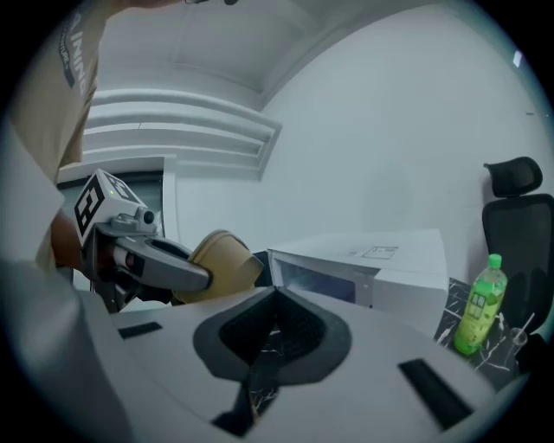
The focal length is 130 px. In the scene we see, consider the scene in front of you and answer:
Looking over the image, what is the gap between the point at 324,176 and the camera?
0.886 meters

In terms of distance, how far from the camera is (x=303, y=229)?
109.0 cm

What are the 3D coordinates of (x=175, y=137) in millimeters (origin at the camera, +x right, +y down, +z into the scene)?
(-1006, -819, 945)

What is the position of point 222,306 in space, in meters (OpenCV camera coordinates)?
(-0.035, 0.054, 0.070)

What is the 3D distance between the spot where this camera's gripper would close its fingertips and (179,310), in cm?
7.1

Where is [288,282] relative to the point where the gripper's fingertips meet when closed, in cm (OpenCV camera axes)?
(4.2, 16.0, 32.0)

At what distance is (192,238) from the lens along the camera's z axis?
108.3cm

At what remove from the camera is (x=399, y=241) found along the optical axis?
209 millimetres

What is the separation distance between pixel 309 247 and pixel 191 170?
1.335 meters

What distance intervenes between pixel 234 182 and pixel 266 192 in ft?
1.224

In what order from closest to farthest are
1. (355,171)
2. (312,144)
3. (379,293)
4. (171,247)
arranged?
1. (379,293)
2. (171,247)
3. (355,171)
4. (312,144)

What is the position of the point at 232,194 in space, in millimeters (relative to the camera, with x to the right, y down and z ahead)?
(-491, -285, 1334)

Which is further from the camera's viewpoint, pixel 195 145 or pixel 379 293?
pixel 195 145

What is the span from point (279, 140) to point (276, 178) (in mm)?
396

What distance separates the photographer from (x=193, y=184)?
1.111m

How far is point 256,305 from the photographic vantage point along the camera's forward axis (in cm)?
8.2

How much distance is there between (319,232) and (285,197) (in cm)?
47.3

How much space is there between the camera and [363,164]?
2.184 ft

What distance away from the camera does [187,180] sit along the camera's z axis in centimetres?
107.7

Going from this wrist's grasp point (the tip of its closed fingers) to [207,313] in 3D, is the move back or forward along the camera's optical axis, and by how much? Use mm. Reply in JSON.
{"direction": "back", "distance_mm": 47}

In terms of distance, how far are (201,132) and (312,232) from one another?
1410 mm

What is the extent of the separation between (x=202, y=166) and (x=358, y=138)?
1.365 m

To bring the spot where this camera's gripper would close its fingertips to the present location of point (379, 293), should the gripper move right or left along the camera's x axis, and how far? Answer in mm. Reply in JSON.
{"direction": "right", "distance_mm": 119}

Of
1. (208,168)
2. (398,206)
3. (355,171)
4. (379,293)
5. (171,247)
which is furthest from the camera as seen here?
(208,168)

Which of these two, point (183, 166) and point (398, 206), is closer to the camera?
point (398, 206)

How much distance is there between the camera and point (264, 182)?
1462 millimetres

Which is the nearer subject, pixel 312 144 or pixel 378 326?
pixel 378 326
